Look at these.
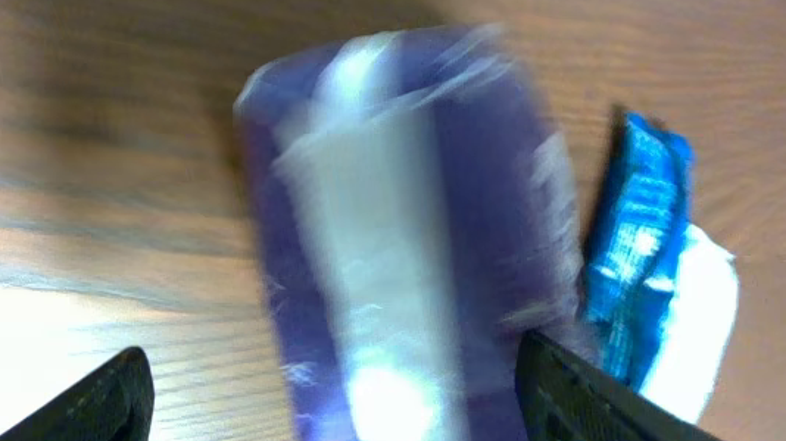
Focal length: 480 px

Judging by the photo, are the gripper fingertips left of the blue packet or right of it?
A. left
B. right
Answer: A.
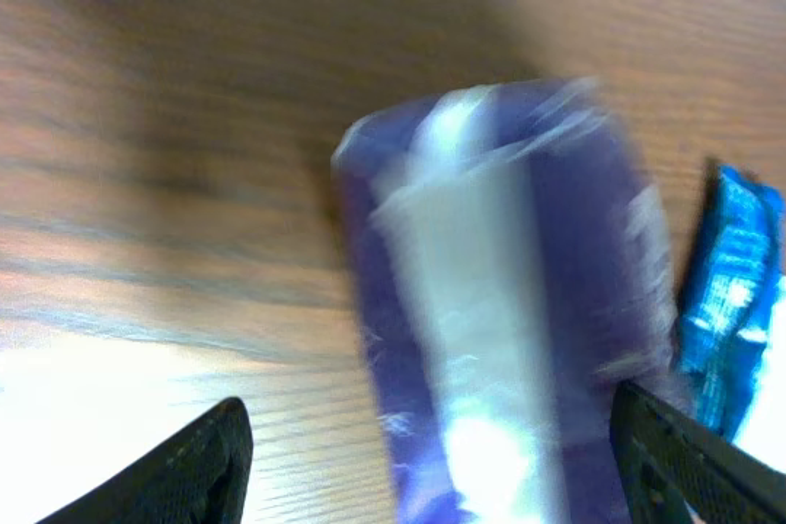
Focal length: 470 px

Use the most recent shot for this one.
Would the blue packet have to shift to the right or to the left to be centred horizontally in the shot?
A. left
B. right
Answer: A.
